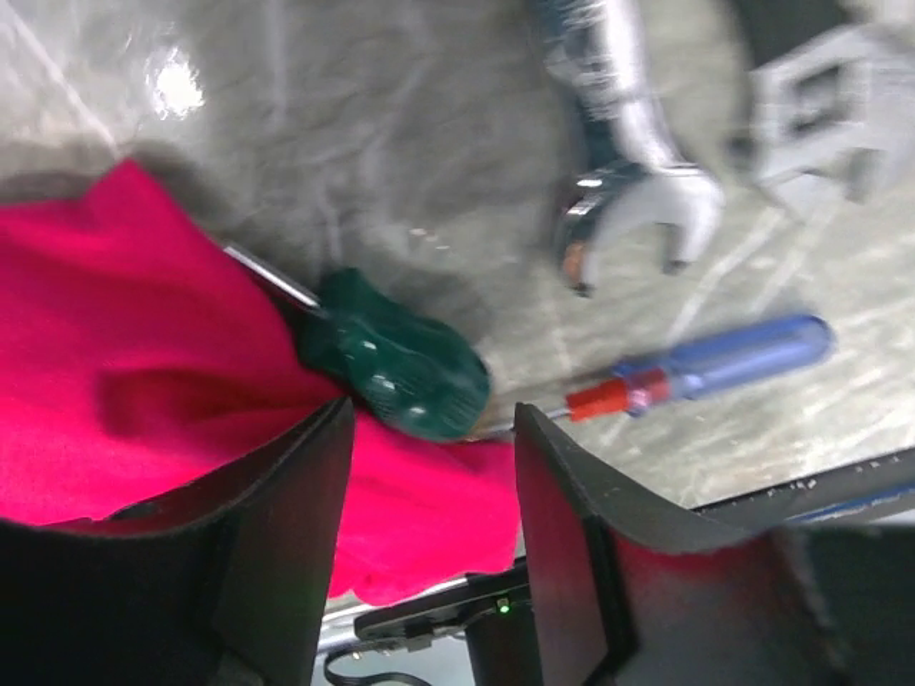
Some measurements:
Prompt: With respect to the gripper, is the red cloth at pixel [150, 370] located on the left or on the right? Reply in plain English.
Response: With the gripper as reference, the red cloth at pixel [150, 370] sits to the left.

